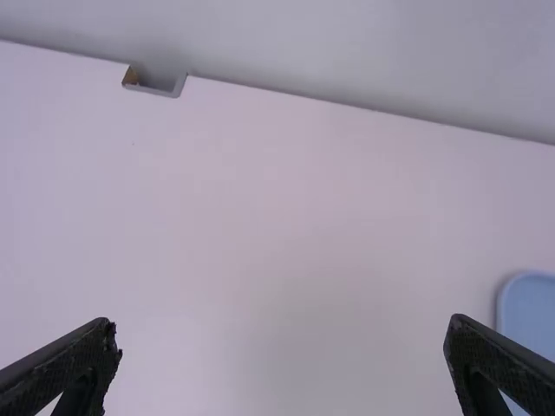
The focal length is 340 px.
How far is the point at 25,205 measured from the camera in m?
0.31

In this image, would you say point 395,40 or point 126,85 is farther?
point 126,85

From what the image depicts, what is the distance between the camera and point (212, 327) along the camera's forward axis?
10.87 inches

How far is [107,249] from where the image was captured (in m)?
0.30

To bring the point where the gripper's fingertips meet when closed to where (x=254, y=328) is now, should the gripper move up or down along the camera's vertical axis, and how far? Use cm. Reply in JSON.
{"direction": "down", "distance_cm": 6.0}

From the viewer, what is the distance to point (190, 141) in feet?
1.10

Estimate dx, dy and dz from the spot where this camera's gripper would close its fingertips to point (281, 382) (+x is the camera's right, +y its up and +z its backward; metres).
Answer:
(0.001, -0.098, -0.168)

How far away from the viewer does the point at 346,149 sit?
336mm

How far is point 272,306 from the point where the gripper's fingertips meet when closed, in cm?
19.3

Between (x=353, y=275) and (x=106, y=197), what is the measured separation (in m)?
0.23

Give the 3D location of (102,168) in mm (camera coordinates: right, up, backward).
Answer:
(-168, 42, -324)

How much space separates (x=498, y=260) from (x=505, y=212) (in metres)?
0.05

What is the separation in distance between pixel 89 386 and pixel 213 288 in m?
0.20

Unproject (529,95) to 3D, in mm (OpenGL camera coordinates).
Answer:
(238, 110, -319)

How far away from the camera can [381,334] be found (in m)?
0.28

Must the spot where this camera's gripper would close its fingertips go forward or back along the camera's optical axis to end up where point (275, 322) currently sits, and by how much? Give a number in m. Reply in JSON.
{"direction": "forward", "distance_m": 0.183}

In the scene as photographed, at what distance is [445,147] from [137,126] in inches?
12.20

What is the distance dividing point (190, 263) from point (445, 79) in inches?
11.56

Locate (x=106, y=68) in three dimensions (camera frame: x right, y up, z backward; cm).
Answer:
(-18.8, 15.7, -36.7)

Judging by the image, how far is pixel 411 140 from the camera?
0.34 meters

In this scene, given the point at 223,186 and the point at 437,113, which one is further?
the point at 437,113

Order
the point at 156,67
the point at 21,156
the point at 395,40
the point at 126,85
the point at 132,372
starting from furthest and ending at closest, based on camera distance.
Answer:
the point at 156,67, the point at 126,85, the point at 21,156, the point at 395,40, the point at 132,372

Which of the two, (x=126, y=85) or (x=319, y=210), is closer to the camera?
(x=319, y=210)

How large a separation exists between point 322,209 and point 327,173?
37 millimetres

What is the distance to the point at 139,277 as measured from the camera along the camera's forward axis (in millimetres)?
289

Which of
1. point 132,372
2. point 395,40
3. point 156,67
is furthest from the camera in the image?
point 156,67

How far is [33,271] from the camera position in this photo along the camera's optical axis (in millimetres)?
288
